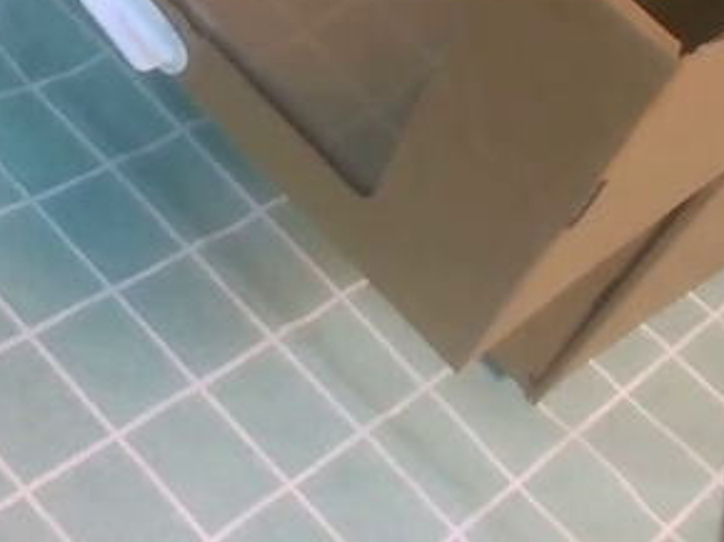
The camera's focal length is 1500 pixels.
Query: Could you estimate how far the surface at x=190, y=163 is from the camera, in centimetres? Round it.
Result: 60 centimetres
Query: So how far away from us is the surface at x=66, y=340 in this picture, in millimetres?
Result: 517 millimetres
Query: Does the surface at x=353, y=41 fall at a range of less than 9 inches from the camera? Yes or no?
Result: no
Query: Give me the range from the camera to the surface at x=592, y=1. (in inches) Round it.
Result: 12 inches
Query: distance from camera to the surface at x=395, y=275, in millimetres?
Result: 403 millimetres
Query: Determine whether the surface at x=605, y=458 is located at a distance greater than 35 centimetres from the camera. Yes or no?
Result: yes
